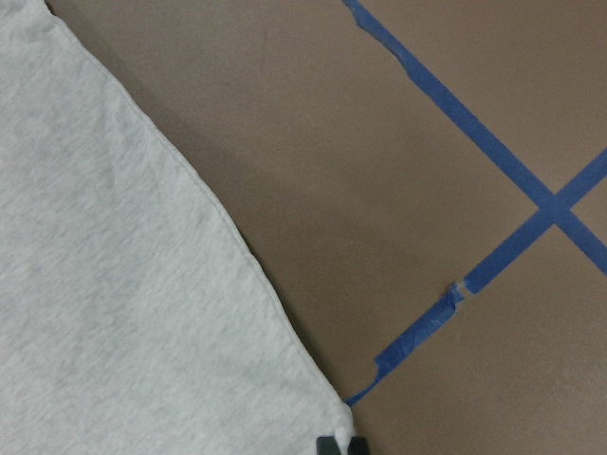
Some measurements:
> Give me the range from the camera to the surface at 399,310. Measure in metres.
0.224 m
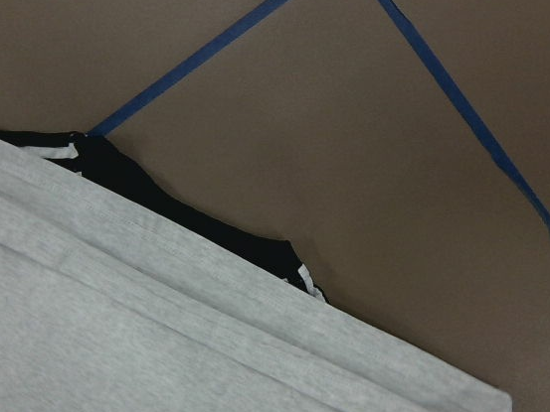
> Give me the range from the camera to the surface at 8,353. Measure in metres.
0.359 m
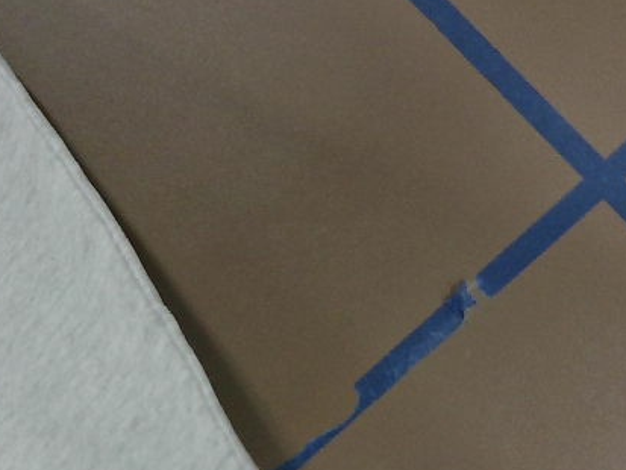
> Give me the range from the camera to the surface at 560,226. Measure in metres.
0.267 m
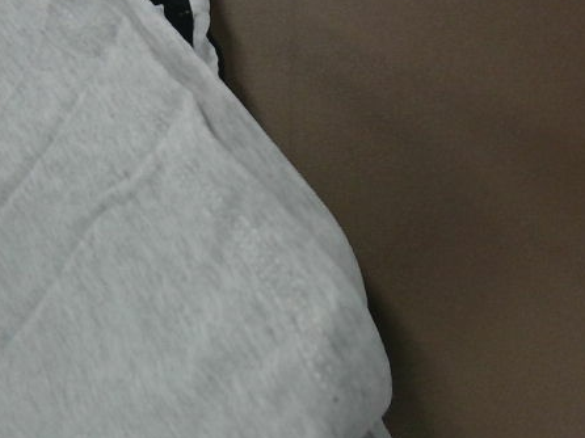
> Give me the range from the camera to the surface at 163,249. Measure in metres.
0.211 m
